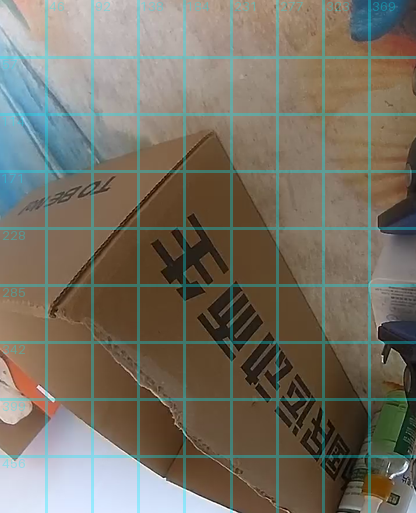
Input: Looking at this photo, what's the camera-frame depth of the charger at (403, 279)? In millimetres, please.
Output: I'd say 123 mm.
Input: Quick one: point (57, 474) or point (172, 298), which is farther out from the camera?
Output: Point (57, 474) is the farther one.
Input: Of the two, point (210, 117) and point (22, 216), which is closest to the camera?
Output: Going with point (210, 117).
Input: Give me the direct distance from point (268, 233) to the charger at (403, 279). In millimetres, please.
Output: About 108 mm.
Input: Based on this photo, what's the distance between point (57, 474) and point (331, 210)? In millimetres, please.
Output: That's roughly 1414 mm.
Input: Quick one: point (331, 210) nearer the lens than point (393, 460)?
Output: Yep.
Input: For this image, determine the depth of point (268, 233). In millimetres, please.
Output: Around 225 mm.
